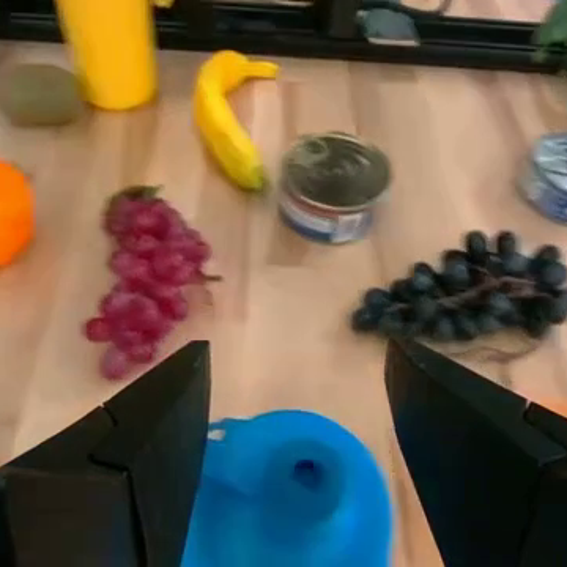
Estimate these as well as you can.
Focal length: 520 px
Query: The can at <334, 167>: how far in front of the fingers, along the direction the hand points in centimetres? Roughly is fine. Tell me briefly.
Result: Roughly 30 cm ahead of the tips.
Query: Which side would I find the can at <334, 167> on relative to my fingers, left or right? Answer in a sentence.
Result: That's right.
